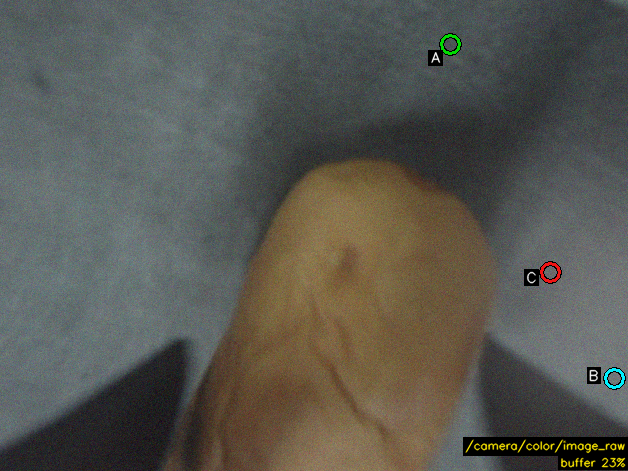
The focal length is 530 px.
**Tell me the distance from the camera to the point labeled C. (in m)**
0.128 m

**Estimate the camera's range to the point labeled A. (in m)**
0.117 m

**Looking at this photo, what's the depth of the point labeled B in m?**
0.132 m

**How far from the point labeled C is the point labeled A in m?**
0.059 m

